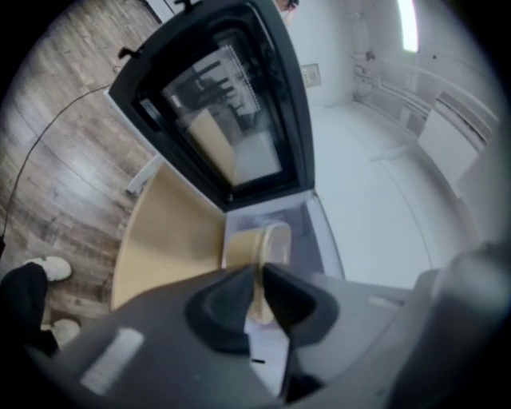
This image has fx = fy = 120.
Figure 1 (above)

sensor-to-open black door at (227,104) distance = 0.129 m
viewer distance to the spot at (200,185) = 0.226 m
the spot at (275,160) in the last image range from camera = 0.208 m
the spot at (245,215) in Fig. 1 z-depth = 0.302 m
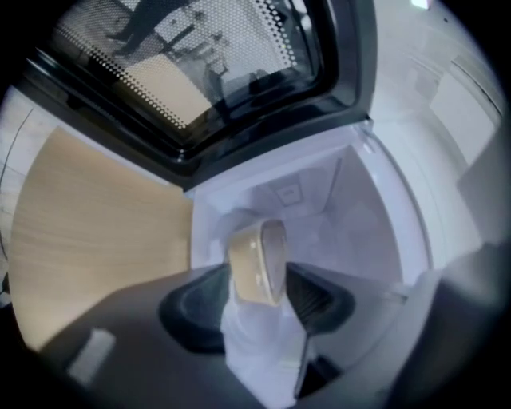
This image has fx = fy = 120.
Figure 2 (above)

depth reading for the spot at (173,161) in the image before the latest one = 0.173 m
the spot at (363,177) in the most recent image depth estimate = 0.087 m
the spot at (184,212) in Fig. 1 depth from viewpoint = 0.204 m
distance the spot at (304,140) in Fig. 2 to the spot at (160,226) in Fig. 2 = 0.181 m
